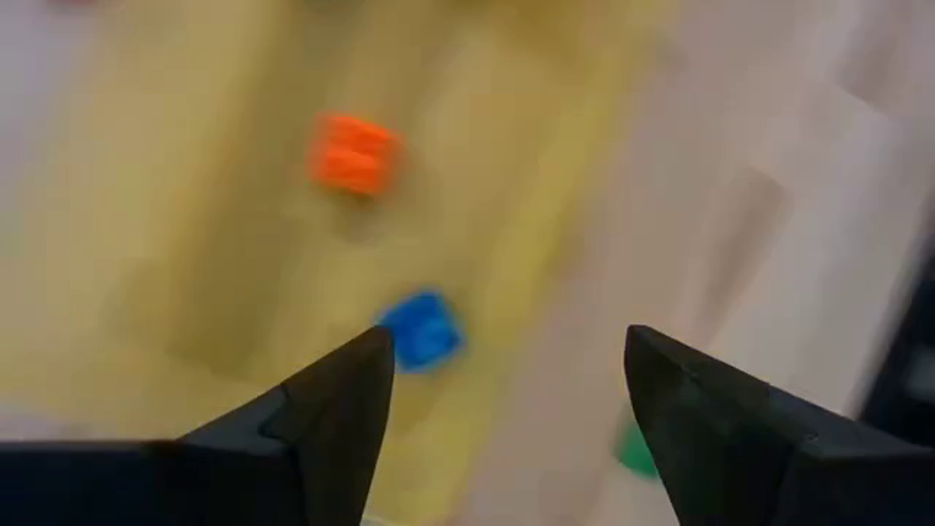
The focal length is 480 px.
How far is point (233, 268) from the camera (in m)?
0.233
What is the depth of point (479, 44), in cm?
24.7
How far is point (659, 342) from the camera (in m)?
0.095
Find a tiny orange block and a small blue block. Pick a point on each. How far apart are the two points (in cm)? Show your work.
Tiny orange block: at (352, 158), depth ≈ 21.9 cm
Small blue block: at (420, 320), depth ≈ 22.7 cm
Offset across the image ≈ 8.2 cm
Depth offset = 22.7 - 21.9 = 0.8 cm
Straight-line distance = √(offset across the image² + depth offset²) = √(8.2² + 0.8²) = 8.2 cm
